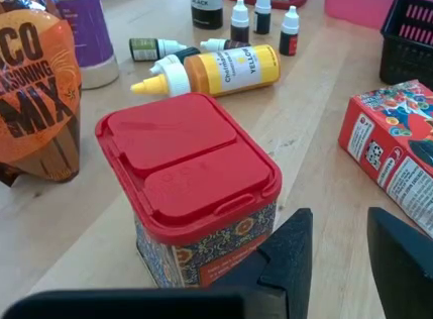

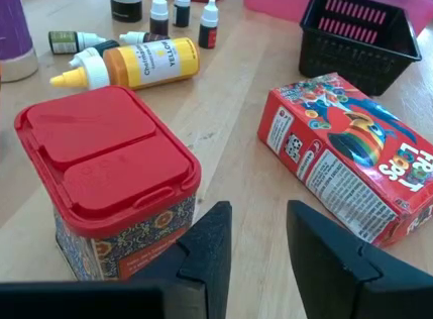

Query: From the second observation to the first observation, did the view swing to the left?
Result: yes
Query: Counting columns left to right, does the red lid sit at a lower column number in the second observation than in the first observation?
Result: yes
